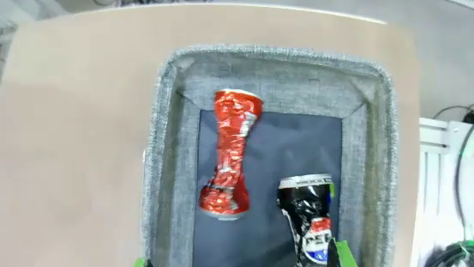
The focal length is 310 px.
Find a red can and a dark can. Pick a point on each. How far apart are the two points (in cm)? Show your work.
Red can: pixel (231, 155), depth ~ 29.1 cm
Dark can: pixel (308, 239), depth ~ 28.6 cm
Gap in the image plane ~ 10.9 cm
Depth gap = 29.1 - 28.6 = 0.5 cm
Straight-line distance = sqrt(gap in the image plane**2 + depth gap**2) = sqrt(10.9**2 + 0.5**2) = 10.9 cm
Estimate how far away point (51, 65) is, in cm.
37.3
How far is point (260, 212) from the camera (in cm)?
33.2
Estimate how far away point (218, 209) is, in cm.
28.9
